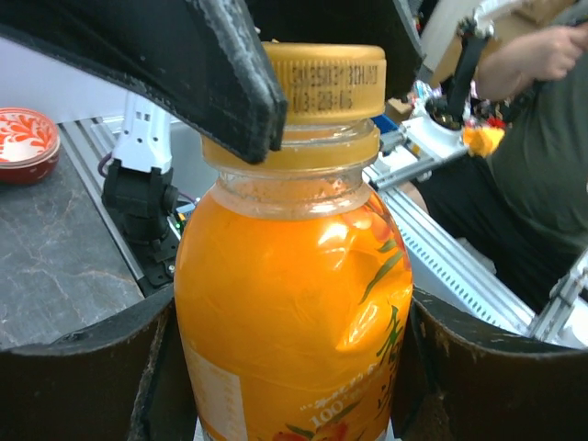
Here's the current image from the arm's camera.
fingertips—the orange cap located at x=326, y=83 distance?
9.5 centimeters
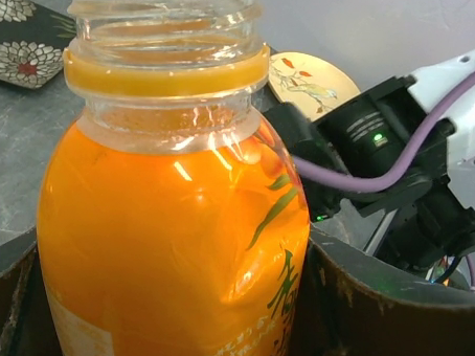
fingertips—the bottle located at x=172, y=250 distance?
7.4 centimeters
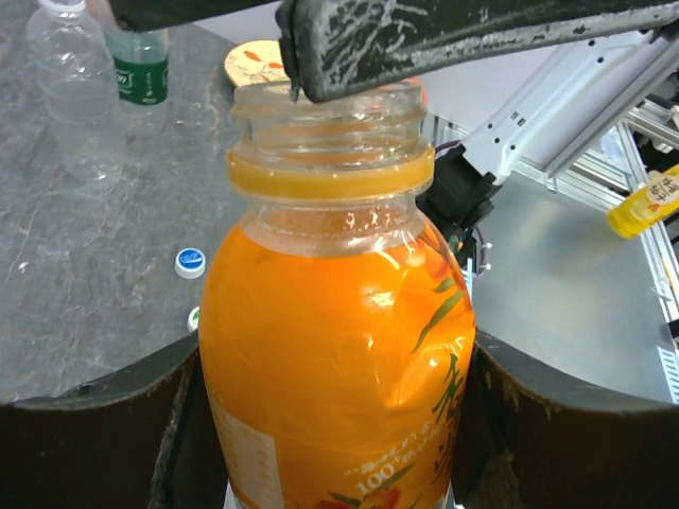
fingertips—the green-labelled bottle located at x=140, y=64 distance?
42.2 centimeters
